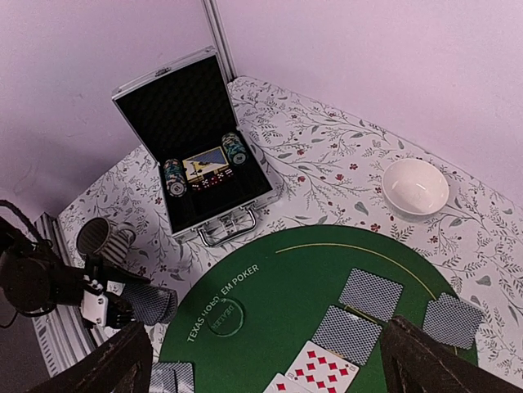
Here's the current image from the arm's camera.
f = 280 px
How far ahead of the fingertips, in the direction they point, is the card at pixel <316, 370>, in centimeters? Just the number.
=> 12.9
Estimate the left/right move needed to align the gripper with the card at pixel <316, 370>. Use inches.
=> right by 2.9
